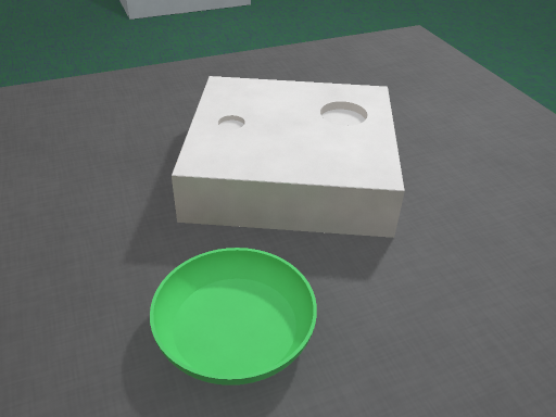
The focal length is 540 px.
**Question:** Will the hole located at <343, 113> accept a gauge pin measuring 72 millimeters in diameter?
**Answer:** no

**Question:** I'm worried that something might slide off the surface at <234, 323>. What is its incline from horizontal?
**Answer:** 0°

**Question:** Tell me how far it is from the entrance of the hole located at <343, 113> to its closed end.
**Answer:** 8 millimeters

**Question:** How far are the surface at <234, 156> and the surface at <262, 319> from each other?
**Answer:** 131 millimeters

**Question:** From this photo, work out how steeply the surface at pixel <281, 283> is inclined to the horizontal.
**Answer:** 50°

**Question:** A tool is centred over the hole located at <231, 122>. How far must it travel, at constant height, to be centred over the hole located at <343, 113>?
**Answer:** 97 millimeters

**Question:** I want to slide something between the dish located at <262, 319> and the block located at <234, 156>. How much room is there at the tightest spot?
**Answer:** 45 millimeters

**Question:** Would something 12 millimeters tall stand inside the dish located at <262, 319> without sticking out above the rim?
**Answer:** yes

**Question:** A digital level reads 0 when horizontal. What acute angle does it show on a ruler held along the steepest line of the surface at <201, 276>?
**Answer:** 52°

